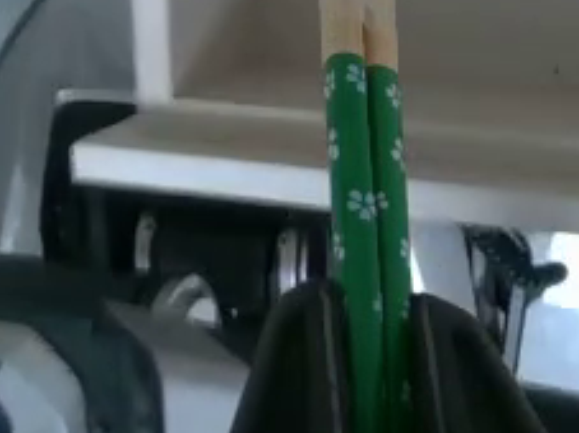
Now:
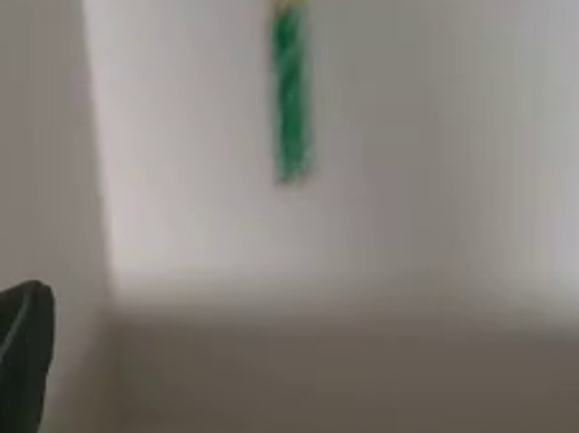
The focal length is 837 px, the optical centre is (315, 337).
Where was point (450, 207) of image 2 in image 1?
out of view
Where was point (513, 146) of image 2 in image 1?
out of view
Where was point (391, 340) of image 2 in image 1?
[489, 0]
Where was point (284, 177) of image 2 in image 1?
out of view
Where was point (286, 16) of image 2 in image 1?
out of view
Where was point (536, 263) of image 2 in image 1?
out of view
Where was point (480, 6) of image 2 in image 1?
out of view
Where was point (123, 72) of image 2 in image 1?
out of view
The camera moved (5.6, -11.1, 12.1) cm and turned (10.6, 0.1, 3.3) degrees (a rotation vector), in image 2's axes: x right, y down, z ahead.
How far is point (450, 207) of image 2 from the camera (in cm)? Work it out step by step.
In image 1: out of view, so can't triangulate
Estimated depth ≈ 36.5 cm
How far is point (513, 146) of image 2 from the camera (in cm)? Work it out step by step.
In image 1: out of view, so can't triangulate
Estimated depth ≈ 35.0 cm
